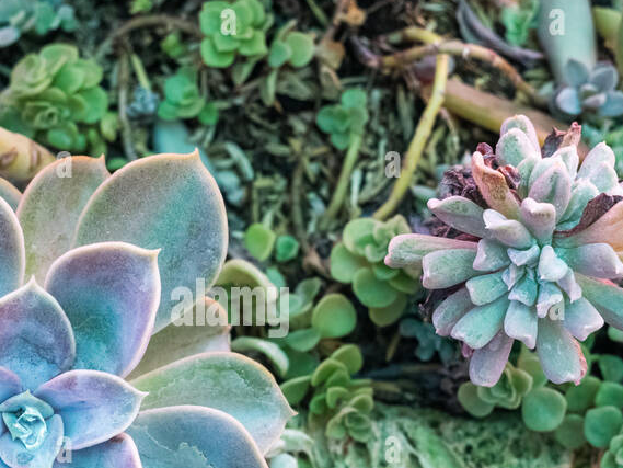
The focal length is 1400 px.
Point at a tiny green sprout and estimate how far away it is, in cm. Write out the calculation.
Pixel: (59, 100)
Edges: (12, 68), (111, 137)
Apparent size = sqrt((111 - 12)^2 + (137 - 68)^2) = 121 px
True size: about 3.0 cm
Distance from the camera = focal length * true size / apparent size = 1400 * 3.0 / 121 = 34.7 cm
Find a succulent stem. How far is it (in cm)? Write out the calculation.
Pixel: (418, 138)
Edges: (385, 219), (448, 57)
Apparent size = sqrt((448 - 385)^2 + (219 - 57)^2) = 174 px
True size: about 4.4 cm
Distance from the camera = focal length * true size / apparent size = 1400 * 4.4 / 174 = 35.4 cm
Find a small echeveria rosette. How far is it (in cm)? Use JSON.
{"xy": [21, 404], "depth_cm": 27.7}
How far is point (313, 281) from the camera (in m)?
0.351
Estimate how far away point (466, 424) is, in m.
0.354
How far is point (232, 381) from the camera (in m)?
0.288
